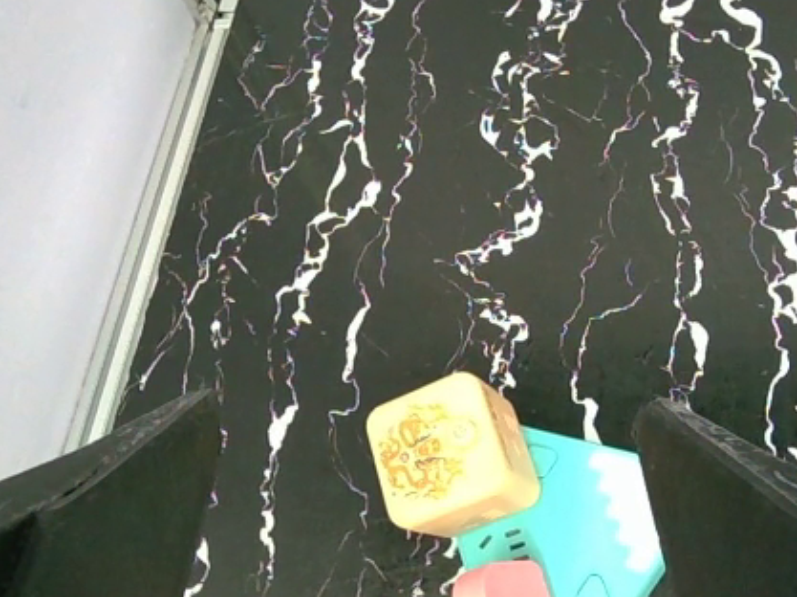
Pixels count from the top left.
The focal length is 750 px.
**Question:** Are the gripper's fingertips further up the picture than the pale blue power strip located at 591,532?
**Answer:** Yes.

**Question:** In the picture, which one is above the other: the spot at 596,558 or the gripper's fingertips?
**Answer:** The gripper's fingertips.

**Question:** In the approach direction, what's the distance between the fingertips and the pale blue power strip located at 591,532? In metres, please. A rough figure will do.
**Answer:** 0.06 m.

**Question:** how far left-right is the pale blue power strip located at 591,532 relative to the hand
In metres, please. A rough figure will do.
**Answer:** 0.07 m right.

